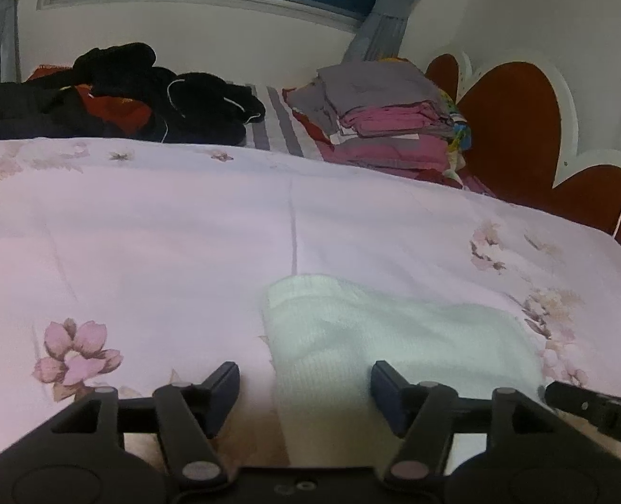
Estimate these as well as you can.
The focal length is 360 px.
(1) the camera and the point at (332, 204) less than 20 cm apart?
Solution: No
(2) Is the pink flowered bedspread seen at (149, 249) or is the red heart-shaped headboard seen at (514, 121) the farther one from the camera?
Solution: The red heart-shaped headboard is farther.
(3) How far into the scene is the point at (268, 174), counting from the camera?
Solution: The point at (268, 174) sits about 35.0 cm away.
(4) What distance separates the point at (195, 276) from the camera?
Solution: Approximately 22.7 cm.
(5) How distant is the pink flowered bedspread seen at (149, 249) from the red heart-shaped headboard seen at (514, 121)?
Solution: About 140.4 cm, straight-line.
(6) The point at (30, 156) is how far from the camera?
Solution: Roughly 26.9 cm.
